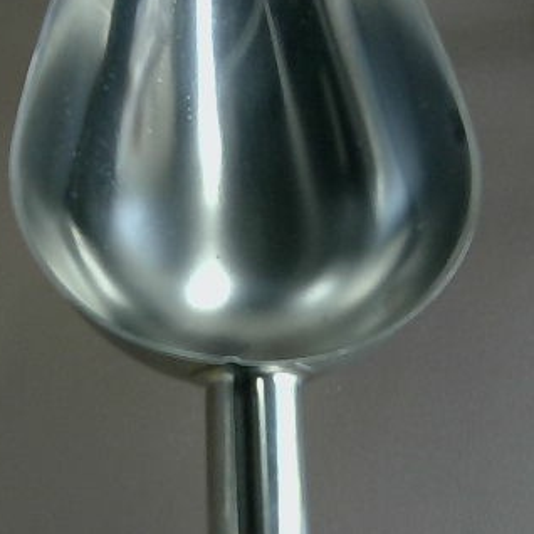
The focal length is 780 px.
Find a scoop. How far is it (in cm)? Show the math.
Pixel: (244, 160)
Endpoints: (57, 285), (442, 285)
Apparent size = 442 - 57 = 385 px
True size ≈ 8.9 cm
Depth = focal length × true size / apparent size = 780 × 8.9 / 385 = 18.0 cm
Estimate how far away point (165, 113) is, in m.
0.176
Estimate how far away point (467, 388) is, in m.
0.334
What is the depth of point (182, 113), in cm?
17.6
